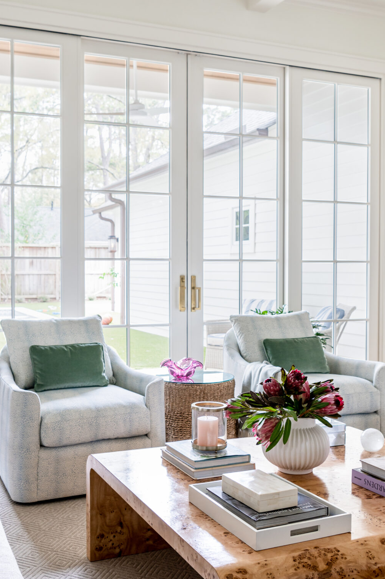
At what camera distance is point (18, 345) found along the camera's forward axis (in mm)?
3276

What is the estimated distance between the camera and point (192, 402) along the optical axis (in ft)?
11.5

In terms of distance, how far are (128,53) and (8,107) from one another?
0.89m

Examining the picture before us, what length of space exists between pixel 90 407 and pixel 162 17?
2.74 m

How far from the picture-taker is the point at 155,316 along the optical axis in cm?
444

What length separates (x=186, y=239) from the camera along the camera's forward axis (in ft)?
14.8

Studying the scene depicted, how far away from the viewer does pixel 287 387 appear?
196 cm

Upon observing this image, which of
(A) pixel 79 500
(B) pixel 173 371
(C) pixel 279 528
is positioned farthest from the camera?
(B) pixel 173 371

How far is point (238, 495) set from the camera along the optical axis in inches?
65.1

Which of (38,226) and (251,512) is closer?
(251,512)

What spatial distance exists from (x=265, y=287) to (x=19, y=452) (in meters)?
2.49

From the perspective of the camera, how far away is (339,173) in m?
5.00

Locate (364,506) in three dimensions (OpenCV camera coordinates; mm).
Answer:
(461, 583, 1749)

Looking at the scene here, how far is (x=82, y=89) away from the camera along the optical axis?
4.19m

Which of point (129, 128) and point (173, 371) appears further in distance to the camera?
point (129, 128)

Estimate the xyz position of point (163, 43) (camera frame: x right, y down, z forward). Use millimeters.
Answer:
(-195, -1637, 4328)

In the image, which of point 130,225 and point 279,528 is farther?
point 130,225

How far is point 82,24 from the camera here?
13.5 ft

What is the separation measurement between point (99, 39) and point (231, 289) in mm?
1903

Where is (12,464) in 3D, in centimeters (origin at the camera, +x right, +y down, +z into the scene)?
(-78, 76, 282)

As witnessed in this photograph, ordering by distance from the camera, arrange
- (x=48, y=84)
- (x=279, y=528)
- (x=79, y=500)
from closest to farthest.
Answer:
(x=279, y=528) → (x=79, y=500) → (x=48, y=84)

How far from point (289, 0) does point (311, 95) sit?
683 mm

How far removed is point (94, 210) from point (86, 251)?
275mm
